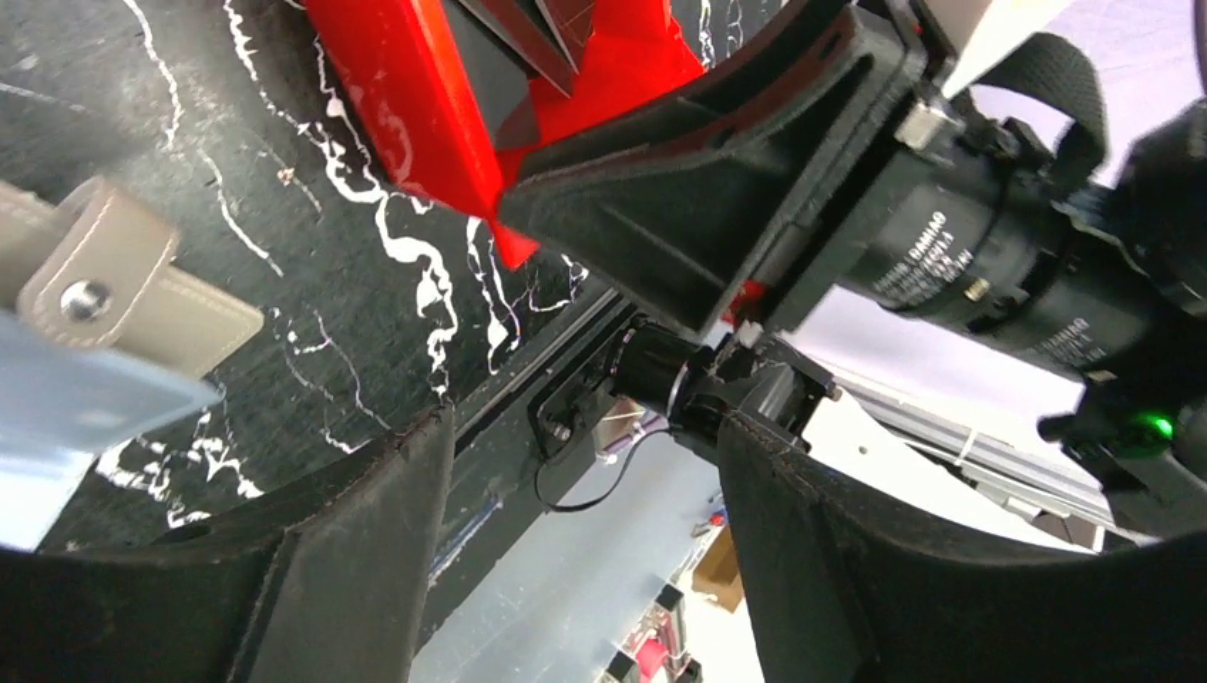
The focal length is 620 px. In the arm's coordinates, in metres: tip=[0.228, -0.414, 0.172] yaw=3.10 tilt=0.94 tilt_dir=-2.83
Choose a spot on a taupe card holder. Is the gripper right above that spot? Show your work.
Taupe card holder: at (94, 288)
Going straight down, the gripper lands at: (256, 249)
Gap right in the image ≈ -0.061 m
Gap up in the image ≈ 0.030 m (measured parallel to the ground, though from here the point appears below the landing spot)
Image right, in the arm's axes = (cos(yaw), sin(yaw)) = (cos(3.10), sin(3.10)) = (-0.999, 0.042)
Image up, in the arm's axes = (-sin(yaw), cos(yaw)) = (-0.042, -0.999)
Move = gap right · image right + gap up · image up = -0.061 · (-0.999, 0.042) + 0.030 · (-0.042, -0.999) = (0.060, -0.033) m
New position = tip + move = (0.228, -0.414) + (0.060, -0.033) = (0.288, -0.447) m
Distance to move = √(0.060² + (-0.033)²) = 0.068 m
Lined up (within 0.02 m)? 0.068 ≥ 0.02, so no
